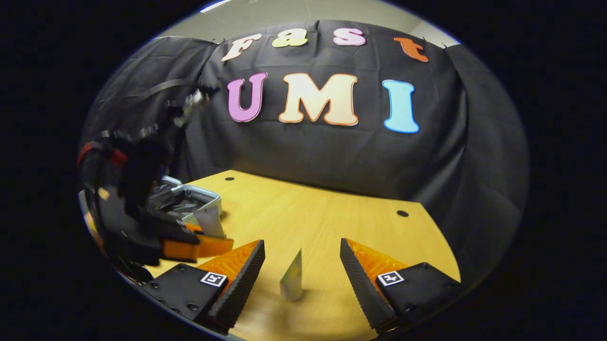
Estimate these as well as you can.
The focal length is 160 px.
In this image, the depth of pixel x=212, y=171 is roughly 95.5 centimetres.
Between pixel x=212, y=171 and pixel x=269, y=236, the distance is 82.4 centimetres.
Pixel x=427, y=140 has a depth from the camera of 54.6 centimetres.
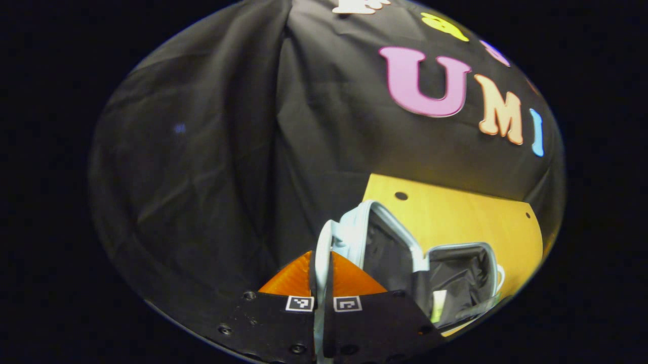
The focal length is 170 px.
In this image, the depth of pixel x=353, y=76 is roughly 44.0 centimetres.
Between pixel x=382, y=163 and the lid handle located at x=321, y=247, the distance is 58.9 centimetres.
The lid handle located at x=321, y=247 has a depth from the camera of 12.8 centimetres.
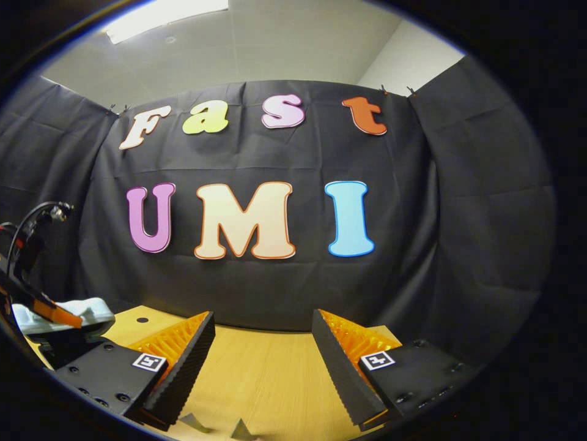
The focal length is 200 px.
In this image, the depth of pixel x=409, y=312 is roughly 69.7 centimetres.
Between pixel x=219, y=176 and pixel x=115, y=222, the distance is 58.0 centimetres.
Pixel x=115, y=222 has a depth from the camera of 63.1 centimetres.
